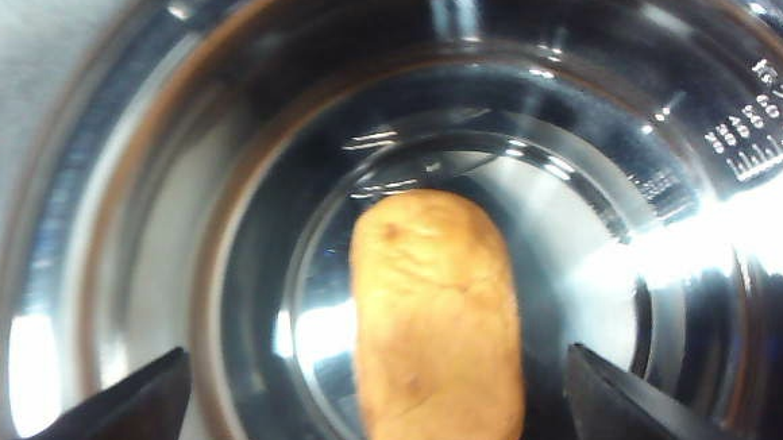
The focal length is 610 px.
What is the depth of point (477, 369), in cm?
16.8
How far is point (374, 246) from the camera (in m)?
0.183
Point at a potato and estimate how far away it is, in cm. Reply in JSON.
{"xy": [438, 348], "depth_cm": 16.8}
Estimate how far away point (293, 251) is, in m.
0.228
